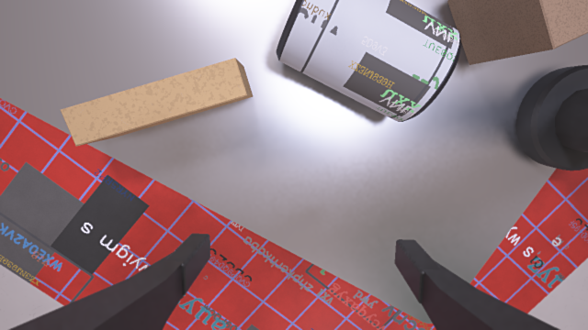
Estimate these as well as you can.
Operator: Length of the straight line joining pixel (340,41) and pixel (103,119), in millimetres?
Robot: 165
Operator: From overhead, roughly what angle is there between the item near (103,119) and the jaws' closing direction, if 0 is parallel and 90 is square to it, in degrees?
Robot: 17
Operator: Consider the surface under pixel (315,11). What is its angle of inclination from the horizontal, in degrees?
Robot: 9
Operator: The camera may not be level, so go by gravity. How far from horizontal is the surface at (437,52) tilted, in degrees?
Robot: 12
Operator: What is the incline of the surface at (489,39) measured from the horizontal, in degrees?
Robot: 90
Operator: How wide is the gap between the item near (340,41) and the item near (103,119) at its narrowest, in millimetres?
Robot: 28
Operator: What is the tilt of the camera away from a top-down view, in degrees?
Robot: 12
